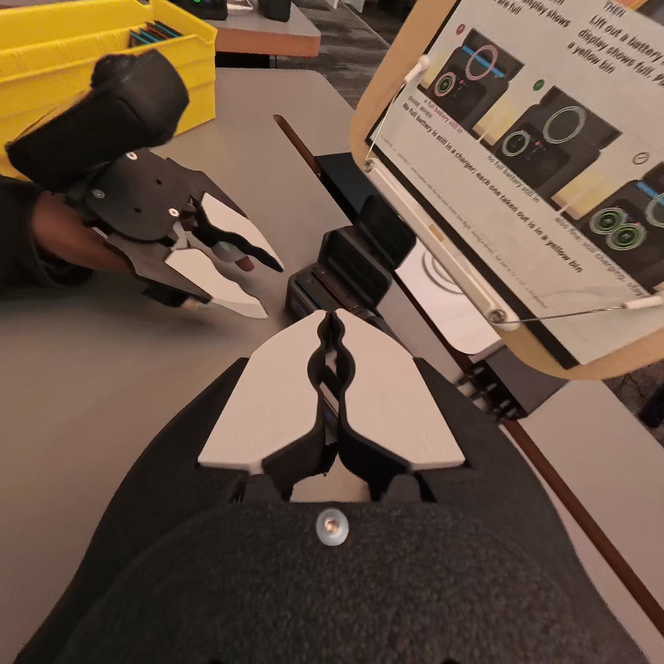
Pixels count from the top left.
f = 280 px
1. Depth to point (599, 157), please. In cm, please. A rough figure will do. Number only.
19
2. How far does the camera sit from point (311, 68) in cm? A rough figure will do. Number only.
219
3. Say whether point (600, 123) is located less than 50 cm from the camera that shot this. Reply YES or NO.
YES.
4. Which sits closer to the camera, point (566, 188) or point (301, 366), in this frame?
point (301, 366)
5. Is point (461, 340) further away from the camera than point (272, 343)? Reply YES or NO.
YES.
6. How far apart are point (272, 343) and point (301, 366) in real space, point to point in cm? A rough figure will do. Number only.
2
